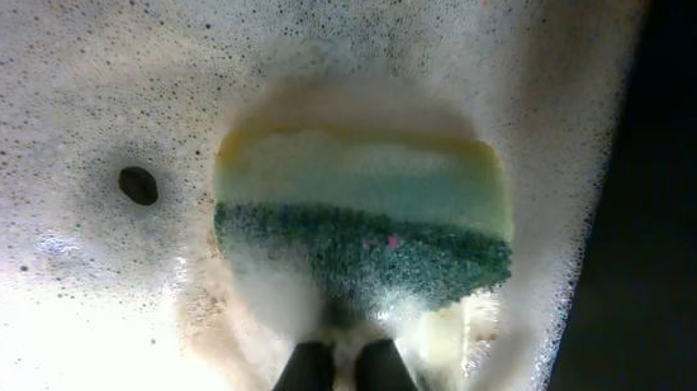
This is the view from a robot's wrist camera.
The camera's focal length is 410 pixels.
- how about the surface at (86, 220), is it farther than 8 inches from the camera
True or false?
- false
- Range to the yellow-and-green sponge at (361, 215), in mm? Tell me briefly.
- The camera sees the yellow-and-green sponge at (361, 215) at a depth of 79 millimeters.
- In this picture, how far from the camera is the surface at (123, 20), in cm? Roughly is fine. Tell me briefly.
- The distance between the lens and the surface at (123, 20) is 8 centimeters.
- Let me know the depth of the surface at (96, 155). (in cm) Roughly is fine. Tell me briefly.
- Seen from the camera, the surface at (96, 155) lies at a depth of 9 centimeters.
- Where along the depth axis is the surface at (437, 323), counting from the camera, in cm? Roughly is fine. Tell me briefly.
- The surface at (437, 323) is at a depth of 9 centimeters.
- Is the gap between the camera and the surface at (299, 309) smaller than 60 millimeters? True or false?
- false
